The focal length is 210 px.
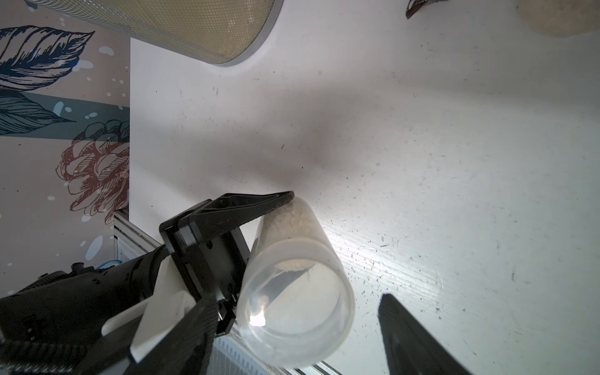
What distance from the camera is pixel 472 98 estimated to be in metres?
0.210

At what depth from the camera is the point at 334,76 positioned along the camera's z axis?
270 millimetres

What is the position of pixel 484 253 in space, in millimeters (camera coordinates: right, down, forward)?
(196, 68, 221)

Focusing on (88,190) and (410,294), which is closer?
(410,294)

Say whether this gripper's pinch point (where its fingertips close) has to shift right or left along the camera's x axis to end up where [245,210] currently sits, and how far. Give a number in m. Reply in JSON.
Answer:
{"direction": "left", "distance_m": 0.043}

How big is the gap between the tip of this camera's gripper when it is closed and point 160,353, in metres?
0.053

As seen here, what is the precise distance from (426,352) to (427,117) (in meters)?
0.227

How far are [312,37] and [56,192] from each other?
0.647m

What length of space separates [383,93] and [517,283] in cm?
23.0

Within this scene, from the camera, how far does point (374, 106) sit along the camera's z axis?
0.253 meters

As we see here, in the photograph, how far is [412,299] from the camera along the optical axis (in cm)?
25.8

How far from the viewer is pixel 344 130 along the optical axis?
0.273 m

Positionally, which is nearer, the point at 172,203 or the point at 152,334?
the point at 152,334

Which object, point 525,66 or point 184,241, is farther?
point 525,66

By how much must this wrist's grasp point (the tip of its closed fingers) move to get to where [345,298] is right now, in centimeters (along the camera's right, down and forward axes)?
(2.2, 0.1, 0.7)

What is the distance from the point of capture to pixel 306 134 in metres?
0.298

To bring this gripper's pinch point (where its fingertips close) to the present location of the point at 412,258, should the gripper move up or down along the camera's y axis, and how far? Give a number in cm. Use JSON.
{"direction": "down", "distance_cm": 3.2}

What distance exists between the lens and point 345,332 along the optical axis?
10.0cm

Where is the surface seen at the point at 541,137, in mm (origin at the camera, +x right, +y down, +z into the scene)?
(222, -41, 191)

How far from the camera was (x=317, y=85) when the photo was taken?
282mm

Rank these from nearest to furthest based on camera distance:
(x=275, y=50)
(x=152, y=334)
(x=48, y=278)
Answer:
(x=152, y=334), (x=48, y=278), (x=275, y=50)

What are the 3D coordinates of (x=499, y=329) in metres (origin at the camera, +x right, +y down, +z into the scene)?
(0.213, 0.143, 0.222)

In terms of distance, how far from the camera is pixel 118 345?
9.5 cm

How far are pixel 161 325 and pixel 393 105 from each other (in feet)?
0.888

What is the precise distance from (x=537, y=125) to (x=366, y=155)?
0.153 m

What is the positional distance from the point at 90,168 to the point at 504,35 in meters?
0.792

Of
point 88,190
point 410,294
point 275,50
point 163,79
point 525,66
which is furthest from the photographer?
point 88,190
